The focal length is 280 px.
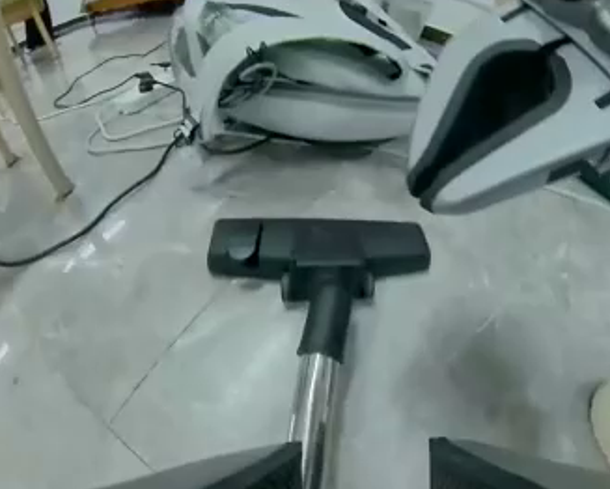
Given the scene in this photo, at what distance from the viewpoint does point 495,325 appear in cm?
27.8

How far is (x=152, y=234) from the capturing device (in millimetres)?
373

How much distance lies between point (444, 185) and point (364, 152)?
0.409m

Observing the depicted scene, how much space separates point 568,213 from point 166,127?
0.847 metres

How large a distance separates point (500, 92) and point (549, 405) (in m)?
0.326

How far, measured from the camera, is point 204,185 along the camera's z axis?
436mm

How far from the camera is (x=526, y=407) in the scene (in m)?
0.209

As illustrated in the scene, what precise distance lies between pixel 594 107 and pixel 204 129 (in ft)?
1.261

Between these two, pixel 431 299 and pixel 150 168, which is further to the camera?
pixel 150 168

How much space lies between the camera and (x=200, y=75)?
343mm

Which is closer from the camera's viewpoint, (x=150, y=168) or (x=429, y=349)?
(x=429, y=349)

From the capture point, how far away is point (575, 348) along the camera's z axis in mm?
249

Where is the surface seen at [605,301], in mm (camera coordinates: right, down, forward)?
(491, 69, 297)

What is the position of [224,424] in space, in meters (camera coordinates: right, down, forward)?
(-0.078, 0.155, 0.220)

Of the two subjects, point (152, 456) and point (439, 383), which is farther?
point (439, 383)

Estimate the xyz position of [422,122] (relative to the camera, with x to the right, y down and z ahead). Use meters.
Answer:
(0.056, -0.064, 0.132)

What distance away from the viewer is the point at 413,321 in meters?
0.284

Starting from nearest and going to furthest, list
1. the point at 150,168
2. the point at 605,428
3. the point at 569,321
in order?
the point at 605,428, the point at 569,321, the point at 150,168

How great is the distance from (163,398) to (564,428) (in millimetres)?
434

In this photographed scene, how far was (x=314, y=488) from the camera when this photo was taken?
119 mm

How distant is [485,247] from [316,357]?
31.3 cm

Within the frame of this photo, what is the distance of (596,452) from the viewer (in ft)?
0.514

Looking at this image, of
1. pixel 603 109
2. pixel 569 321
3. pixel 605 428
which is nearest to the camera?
pixel 603 109
